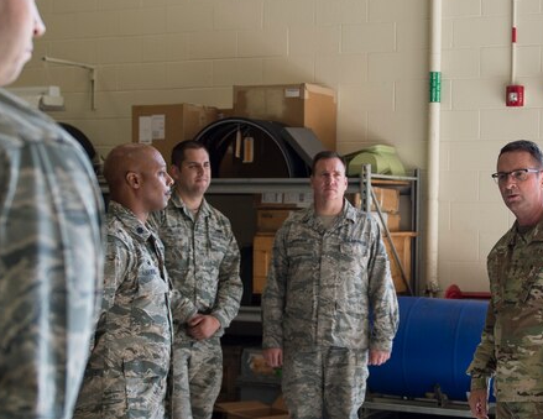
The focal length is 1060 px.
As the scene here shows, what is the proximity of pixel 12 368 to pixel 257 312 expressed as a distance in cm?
542

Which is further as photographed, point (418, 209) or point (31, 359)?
point (418, 209)

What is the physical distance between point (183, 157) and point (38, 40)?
319cm

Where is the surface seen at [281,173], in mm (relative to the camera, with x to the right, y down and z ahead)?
(64, -216, 6477)

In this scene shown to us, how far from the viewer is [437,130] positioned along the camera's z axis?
661cm

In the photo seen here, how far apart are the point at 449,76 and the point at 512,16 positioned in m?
0.52

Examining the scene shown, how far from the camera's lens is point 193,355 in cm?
518

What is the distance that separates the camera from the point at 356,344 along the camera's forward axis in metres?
5.30

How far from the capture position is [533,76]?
6.38 metres

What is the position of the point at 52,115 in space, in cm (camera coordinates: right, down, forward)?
(-152, -65, 759)

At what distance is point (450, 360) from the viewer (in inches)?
221

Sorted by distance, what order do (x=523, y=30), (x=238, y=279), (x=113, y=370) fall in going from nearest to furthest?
(x=113, y=370)
(x=238, y=279)
(x=523, y=30)

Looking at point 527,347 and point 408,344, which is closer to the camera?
point 527,347

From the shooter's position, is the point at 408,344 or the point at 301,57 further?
the point at 301,57

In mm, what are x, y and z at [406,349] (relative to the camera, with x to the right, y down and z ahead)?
(742, 768, 5751)

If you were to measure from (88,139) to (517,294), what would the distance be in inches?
177

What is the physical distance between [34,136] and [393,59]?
578 centimetres

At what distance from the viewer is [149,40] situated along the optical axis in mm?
7594

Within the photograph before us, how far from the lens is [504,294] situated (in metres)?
3.71

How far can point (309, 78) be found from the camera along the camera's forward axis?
23.1 ft

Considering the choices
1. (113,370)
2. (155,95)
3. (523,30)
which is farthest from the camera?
(155,95)

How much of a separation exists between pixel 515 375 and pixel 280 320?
2.07 meters

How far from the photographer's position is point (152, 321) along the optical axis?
3.40 m
